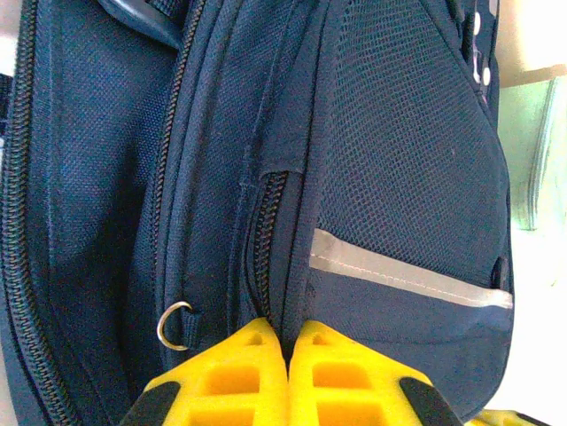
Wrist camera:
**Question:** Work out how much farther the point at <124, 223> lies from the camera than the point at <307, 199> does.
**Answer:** 3.0 cm

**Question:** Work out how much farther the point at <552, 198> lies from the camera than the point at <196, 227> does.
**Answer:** 32.5 cm

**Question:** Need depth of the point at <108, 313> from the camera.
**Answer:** 11.6 cm

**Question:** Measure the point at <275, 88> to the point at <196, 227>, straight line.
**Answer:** 5.1 cm

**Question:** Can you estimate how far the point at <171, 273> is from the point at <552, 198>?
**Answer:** 49.3 cm

